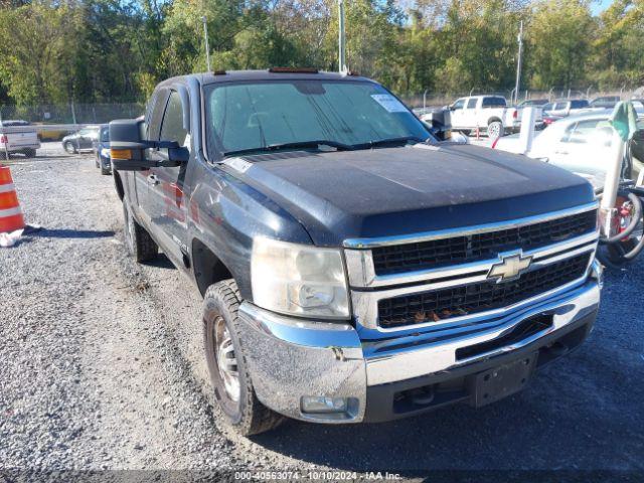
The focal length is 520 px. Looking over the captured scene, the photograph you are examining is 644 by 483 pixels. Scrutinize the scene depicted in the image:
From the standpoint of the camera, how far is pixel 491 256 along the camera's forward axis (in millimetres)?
2385

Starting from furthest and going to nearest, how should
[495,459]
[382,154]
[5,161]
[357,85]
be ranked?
[5,161] > [357,85] > [382,154] > [495,459]

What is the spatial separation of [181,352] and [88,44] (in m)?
47.3

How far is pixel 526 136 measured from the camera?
322 inches

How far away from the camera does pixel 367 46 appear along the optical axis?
42844 millimetres

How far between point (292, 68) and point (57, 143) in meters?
30.4

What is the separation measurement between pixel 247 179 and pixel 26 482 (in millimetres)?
1879

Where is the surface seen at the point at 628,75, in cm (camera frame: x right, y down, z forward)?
(3509, -1896, 5988)

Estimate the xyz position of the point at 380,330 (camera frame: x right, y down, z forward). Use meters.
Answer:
(0.25, 0.38, 2.24)

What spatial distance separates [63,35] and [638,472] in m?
46.5

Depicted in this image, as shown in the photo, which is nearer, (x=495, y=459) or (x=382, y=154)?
(x=495, y=459)

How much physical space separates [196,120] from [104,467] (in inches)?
83.4

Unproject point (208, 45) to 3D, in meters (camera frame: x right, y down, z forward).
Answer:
(-9.16, -15.84, 42.31)

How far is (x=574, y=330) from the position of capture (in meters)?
2.82

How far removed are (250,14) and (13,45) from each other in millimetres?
18638

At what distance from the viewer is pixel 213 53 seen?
42.3 metres

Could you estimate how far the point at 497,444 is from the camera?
2.87 m

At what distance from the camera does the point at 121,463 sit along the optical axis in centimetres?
274

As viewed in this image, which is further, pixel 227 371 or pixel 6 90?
pixel 6 90

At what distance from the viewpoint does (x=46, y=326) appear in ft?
14.5

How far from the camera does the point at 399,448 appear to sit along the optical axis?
2850 millimetres

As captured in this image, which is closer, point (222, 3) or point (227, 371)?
point (227, 371)

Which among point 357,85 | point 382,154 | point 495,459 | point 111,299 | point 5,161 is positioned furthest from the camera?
point 5,161
